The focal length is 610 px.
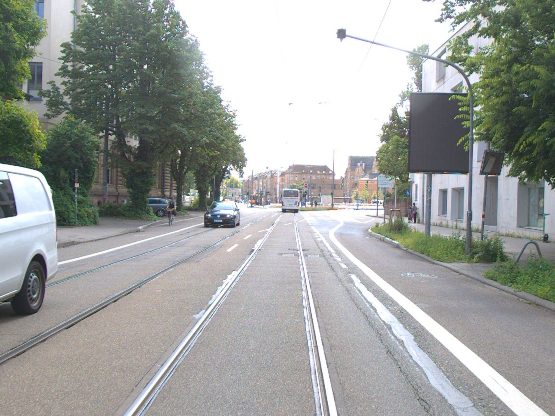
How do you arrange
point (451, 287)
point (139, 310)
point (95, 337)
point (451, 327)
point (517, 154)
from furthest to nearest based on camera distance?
point (517, 154) → point (451, 287) → point (139, 310) → point (451, 327) → point (95, 337)

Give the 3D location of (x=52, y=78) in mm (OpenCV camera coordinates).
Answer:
(-16092, -8859, 44262)

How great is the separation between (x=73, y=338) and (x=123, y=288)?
12.4 ft

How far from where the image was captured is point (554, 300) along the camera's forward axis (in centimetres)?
1014

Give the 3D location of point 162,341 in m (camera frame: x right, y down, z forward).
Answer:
(-1.26, 1.40, 6.78)

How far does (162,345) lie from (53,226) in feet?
10.1

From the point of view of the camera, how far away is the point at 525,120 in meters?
18.1

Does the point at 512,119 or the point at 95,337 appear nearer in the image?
the point at 95,337

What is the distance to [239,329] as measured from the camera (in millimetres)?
7384

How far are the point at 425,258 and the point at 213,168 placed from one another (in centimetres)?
6038

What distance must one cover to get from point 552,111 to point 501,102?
1.43 metres

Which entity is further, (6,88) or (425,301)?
(6,88)

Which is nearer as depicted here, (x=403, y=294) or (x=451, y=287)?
(x=403, y=294)

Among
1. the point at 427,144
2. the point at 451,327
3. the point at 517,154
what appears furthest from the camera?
the point at 427,144

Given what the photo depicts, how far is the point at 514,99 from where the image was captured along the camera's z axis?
54.5ft

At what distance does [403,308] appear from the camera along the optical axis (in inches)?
354

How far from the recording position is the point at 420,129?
2449 cm

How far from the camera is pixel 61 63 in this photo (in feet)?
151

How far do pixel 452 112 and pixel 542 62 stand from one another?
9.58 meters

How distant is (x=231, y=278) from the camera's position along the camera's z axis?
39.9 ft

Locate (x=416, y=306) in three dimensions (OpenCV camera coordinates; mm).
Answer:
(2135, 1440, 9274)

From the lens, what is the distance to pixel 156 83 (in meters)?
49.1

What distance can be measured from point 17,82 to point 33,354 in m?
16.3
